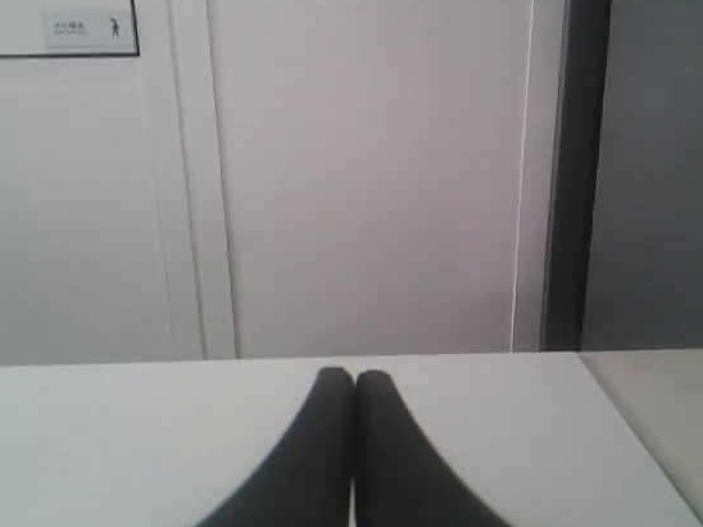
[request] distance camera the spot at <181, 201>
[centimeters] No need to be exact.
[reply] 116 cm
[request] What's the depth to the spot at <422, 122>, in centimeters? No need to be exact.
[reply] 110 cm
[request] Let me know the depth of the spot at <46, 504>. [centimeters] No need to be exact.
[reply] 57 cm
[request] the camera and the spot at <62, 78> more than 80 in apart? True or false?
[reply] false
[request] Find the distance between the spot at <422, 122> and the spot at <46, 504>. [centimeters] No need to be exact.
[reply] 80 cm
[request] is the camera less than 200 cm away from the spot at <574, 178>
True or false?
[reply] true
